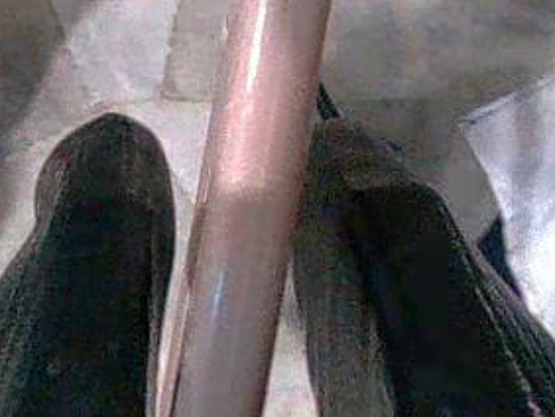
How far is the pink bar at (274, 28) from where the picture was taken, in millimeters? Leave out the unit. 72
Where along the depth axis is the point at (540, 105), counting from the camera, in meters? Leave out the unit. 0.251
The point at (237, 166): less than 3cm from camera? no
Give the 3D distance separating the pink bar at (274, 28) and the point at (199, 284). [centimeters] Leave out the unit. 2.4
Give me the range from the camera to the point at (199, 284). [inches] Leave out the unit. 2.9
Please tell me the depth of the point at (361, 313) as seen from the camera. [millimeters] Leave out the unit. 76
